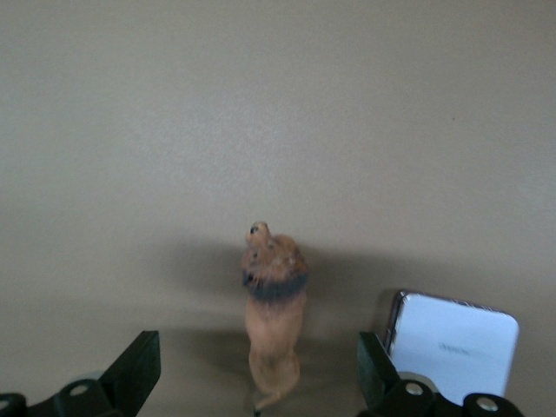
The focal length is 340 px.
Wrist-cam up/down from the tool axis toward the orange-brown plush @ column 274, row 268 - up
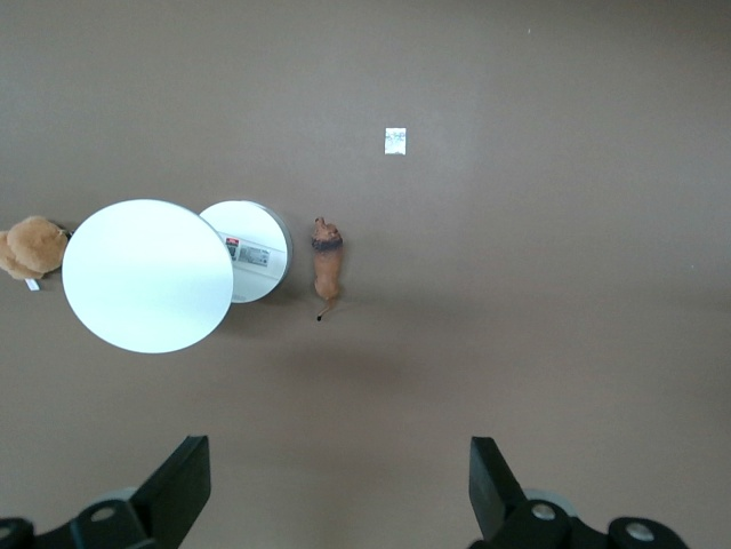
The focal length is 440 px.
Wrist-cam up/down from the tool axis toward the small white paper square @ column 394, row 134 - up
